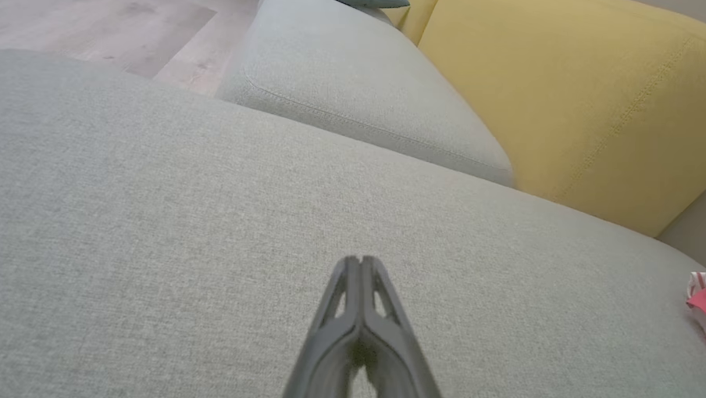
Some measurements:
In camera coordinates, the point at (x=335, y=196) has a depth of 321 mm.
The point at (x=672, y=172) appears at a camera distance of 677 mm.
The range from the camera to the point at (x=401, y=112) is 690 mm.
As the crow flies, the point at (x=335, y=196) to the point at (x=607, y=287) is 282 mm.
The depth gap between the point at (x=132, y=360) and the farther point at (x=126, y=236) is 52 mm.
